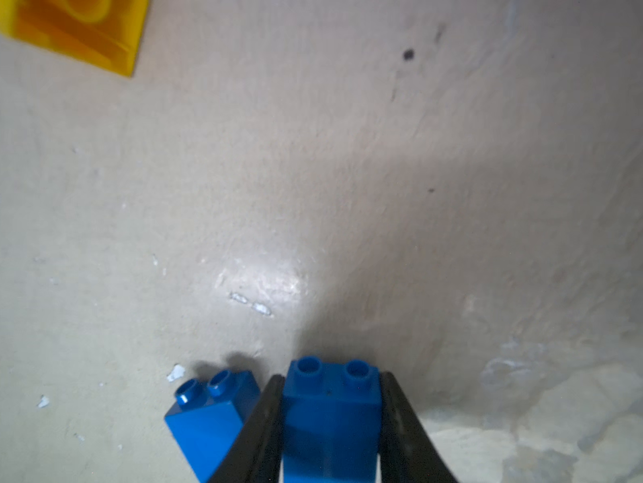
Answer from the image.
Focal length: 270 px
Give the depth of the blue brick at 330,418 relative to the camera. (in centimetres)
8.2
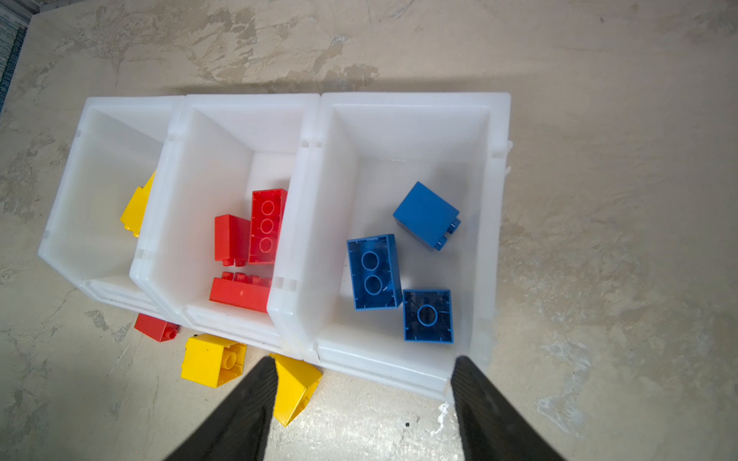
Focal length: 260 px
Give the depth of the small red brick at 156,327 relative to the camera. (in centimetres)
26.1
